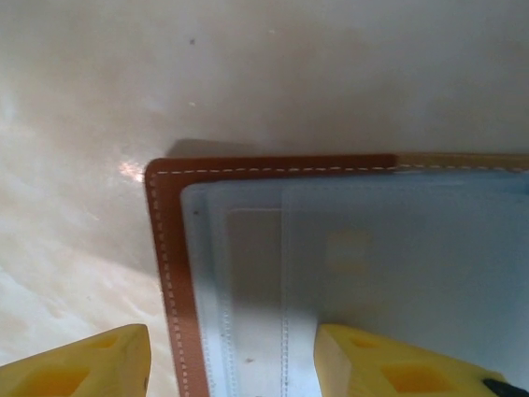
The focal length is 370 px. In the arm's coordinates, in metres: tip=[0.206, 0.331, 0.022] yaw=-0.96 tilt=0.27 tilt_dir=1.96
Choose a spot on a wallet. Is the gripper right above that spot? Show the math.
Wallet: pixel (167, 255)
Spot straight below the gripper: (239, 328)
Offset right in the picture ≈ -0.020 m
Offset up in the picture ≈ 0.019 m
Picture right, in the arm's axes = (cos(yaw), sin(yaw)) = (cos(-0.96), sin(-0.96)) = (0.574, -0.819)
Picture up, in the arm's axes = (-sin(yaw), cos(yaw)) = (0.819, 0.574)
Move = offset right · picture right + offset up · picture up = -0.020 · (0.574, -0.819) + 0.019 · (0.819, 0.574) = (0.004, 0.027) m
Target = tip + move = (0.206, 0.331) + (0.004, 0.027) = (0.210, 0.358) m
Length of the move = √(0.004² + 0.027²) = 0.027 m
Lined up (within 0.02 m)? 0.027 ≥ 0.02, so no
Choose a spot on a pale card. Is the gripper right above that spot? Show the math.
Pale card: pixel (353, 255)
Spot straight below the gripper: (239, 328)
Offset right in the picture ≈ 0.026 m
Offset up in the picture ≈ 0.025 m
Picture right, in the arm's axes = (cos(yaw), sin(yaw)) = (cos(-0.96), sin(-0.96)) = (0.574, -0.819)
Picture up, in the arm's axes = (-sin(yaw), cos(yaw)) = (0.819, 0.574)
Move = offset right · picture right + offset up · picture up = 0.026 · (0.574, -0.819) + 0.025 · (0.819, 0.574) = (0.035, -0.007) m
Target = tip + move = (0.206, 0.331) + (0.035, -0.007) = (0.241, 0.324) m
Length of the move = √(0.035² + (-0.007)²) = 0.036 m
Lined up (within 0.02 m)? 0.036 ≥ 0.02, so no
